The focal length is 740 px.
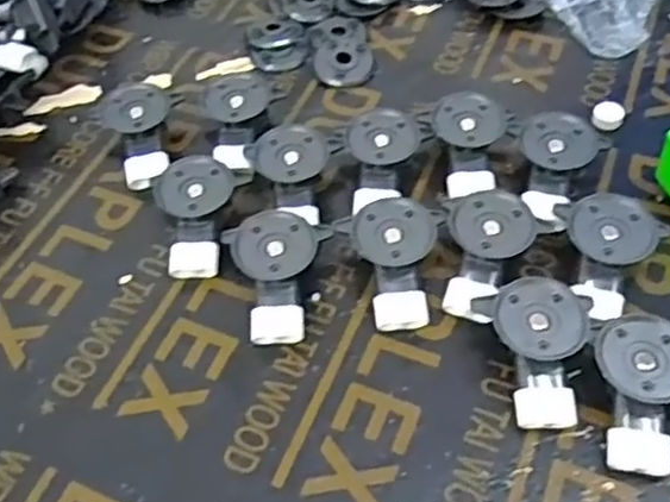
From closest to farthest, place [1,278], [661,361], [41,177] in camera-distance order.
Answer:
[661,361] < [1,278] < [41,177]

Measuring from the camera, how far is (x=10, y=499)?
13.22 inches

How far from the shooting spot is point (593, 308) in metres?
0.370

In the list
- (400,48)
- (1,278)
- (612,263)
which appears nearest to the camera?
(612,263)

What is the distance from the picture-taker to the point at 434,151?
18.09 inches

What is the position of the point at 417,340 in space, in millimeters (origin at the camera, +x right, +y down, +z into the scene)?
(41, 45, 376)

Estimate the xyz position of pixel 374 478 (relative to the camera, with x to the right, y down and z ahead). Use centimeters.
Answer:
(1.7, 10.2, 33.3)

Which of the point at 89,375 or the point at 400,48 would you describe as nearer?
the point at 89,375

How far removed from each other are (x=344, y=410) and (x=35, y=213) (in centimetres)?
22.7

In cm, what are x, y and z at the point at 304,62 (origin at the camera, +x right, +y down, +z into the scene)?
(-2.2, -13.3, 51.8)

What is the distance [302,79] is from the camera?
1.671 ft

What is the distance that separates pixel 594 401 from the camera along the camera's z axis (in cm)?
34.7

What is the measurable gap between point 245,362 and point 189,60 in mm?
248

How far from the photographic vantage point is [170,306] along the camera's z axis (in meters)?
0.395

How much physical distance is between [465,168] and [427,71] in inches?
4.18

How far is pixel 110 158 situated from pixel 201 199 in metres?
0.099

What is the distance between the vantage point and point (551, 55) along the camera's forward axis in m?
0.503

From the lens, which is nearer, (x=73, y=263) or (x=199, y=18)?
(x=73, y=263)

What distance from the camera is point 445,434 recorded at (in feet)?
1.133

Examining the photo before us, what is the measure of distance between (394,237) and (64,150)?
0.230 m

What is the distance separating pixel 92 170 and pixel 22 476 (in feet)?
0.644

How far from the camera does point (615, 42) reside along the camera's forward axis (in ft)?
1.661

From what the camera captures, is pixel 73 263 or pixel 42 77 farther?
pixel 42 77
